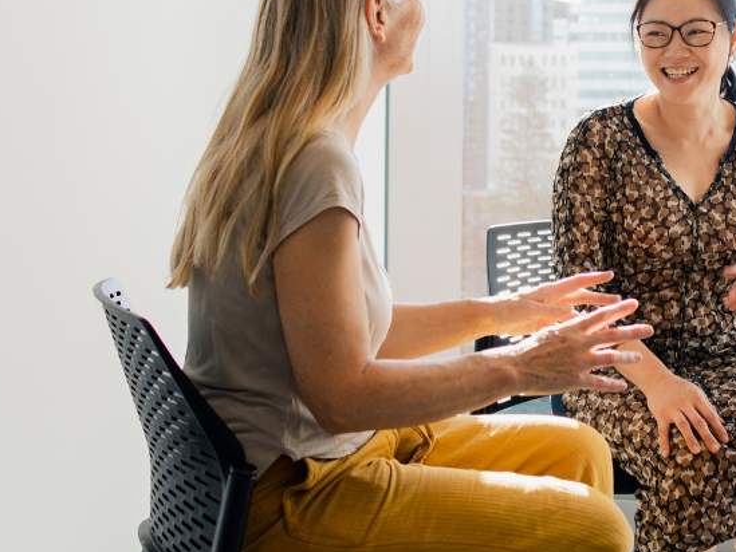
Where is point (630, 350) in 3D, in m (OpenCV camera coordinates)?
(0.47, 0.13, 2.55)

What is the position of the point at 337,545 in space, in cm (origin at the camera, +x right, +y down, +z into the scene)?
(-3, 31, 169)

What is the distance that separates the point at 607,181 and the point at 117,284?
1.16 m

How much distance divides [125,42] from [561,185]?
902 millimetres

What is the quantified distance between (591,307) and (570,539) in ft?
2.67

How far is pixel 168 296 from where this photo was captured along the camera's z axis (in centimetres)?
309

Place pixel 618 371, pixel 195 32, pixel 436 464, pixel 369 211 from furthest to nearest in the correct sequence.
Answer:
1. pixel 369 211
2. pixel 195 32
3. pixel 618 371
4. pixel 436 464

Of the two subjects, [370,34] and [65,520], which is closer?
[370,34]

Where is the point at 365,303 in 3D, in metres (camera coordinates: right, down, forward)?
(0.00, 0.03, 1.70)

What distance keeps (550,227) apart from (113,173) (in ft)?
2.99

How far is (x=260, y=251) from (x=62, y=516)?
1.29 metres

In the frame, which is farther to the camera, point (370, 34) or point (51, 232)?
point (51, 232)

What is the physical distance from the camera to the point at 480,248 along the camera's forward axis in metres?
3.94

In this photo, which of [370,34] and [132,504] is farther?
[132,504]

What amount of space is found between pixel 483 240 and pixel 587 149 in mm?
1273

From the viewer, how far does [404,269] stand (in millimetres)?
3905

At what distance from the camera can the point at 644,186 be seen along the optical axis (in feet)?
8.75

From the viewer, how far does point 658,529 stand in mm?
2416

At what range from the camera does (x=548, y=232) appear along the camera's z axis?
313 centimetres

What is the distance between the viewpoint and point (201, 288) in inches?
69.5

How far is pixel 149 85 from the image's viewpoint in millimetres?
2986

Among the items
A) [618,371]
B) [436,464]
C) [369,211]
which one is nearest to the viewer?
[436,464]

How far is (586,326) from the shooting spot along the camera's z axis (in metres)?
1.76
